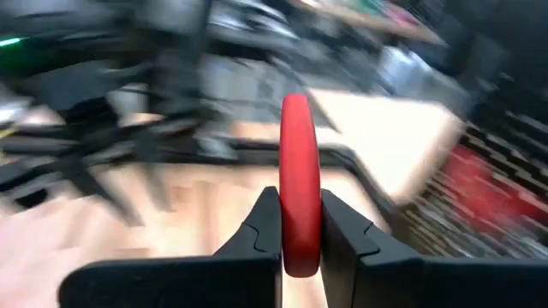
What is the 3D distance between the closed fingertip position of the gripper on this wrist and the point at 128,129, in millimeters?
228

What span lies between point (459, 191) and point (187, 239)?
1.165 feet

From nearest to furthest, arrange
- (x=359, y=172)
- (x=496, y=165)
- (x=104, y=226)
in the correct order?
(x=496, y=165)
(x=104, y=226)
(x=359, y=172)

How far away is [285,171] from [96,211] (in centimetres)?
41.1

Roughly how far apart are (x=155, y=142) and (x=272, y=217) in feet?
0.784

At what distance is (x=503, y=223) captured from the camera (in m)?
0.263

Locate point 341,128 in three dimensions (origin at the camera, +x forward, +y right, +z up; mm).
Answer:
(887, 205, 85)

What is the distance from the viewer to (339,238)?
0.073 metres

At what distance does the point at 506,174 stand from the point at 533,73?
98 millimetres

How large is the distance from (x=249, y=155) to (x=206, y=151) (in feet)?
0.287

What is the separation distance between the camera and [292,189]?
0.299ft

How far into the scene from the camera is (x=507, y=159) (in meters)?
0.266

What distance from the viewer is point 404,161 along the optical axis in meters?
0.784

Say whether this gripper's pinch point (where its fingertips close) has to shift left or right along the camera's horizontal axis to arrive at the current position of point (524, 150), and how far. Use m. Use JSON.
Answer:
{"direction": "right", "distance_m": 0.218}

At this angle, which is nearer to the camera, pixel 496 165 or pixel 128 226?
pixel 496 165

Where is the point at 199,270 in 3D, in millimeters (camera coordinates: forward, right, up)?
(34, -10, -14)

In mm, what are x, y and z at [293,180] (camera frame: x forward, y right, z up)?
(92, 5, -8)

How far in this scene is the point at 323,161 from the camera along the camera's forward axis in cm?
62.7

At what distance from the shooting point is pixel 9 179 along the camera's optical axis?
0.211 metres

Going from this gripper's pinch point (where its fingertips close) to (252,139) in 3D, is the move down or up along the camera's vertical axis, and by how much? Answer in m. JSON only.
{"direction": "up", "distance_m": 0.056}

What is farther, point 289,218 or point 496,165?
point 496,165

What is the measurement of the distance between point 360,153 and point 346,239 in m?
0.737

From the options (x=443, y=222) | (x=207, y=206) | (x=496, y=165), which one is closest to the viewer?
(x=496, y=165)

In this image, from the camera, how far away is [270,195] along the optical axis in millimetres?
97

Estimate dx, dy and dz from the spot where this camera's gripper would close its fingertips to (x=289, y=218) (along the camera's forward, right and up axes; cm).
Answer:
(-2.3, -0.7, -0.1)

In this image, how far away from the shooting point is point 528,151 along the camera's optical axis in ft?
0.818
